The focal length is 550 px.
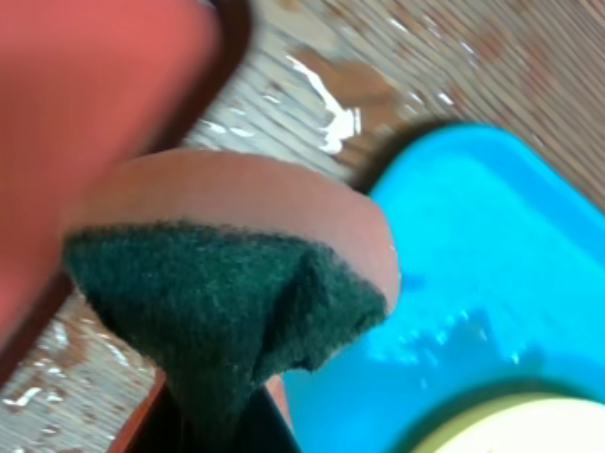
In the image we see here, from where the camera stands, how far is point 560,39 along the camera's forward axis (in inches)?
11.42

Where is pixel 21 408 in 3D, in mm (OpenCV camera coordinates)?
(-134, 87, 245)

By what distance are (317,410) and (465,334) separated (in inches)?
3.54

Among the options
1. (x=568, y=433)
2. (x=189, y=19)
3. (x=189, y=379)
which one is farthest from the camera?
(x=568, y=433)

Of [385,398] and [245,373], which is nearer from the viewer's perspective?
[245,373]

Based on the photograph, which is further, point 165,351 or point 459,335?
point 459,335

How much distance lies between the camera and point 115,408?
0.860 ft

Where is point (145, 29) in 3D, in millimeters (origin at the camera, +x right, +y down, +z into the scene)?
(-64, -81, 214)

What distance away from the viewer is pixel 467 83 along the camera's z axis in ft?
0.917

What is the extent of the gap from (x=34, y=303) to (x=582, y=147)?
28.6cm

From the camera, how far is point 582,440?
35.8 cm

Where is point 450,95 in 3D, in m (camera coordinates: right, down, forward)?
(0.070, -0.064, 0.278)

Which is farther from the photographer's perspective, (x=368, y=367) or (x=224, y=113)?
(x=368, y=367)

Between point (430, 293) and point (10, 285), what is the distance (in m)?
0.207

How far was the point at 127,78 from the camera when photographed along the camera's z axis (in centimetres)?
21.7

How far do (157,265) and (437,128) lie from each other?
229 mm

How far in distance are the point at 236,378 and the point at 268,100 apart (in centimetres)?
18.9

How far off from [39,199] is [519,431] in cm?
29.3

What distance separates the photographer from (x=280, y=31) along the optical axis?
9.49 inches

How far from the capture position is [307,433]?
29.9cm

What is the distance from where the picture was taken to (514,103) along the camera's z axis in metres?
0.291

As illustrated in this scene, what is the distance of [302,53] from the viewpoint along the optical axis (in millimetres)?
248

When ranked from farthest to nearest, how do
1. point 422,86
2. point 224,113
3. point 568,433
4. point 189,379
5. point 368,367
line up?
point 568,433, point 368,367, point 422,86, point 224,113, point 189,379
